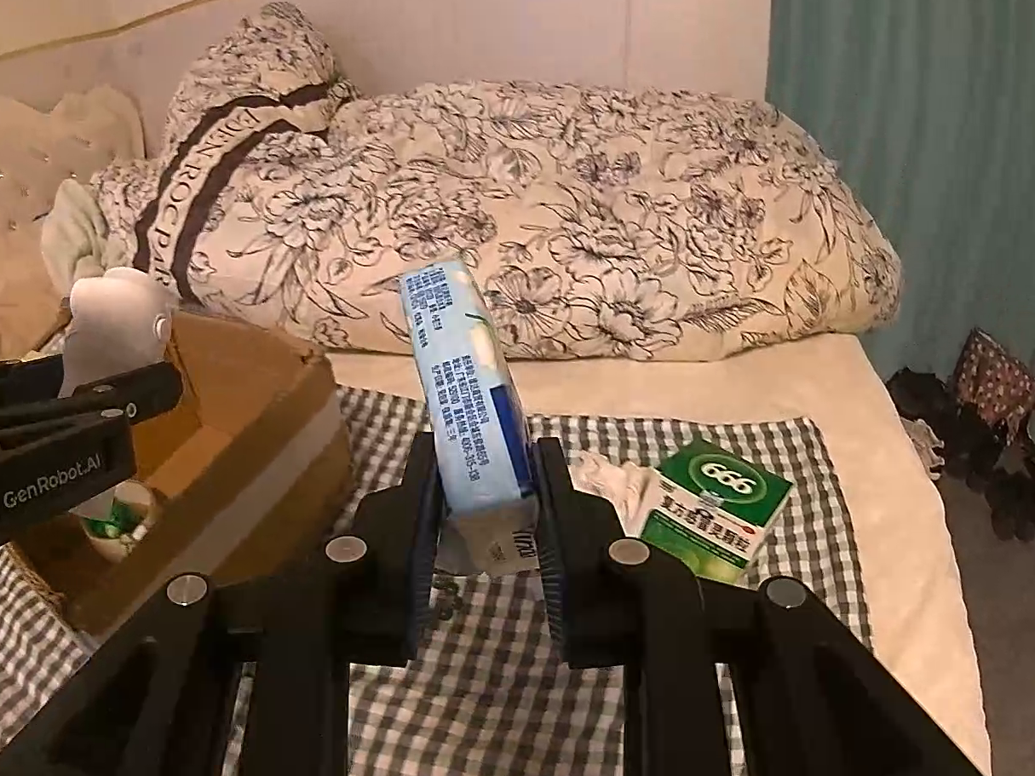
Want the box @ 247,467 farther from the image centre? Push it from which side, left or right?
right
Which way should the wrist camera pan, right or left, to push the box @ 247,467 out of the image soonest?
right
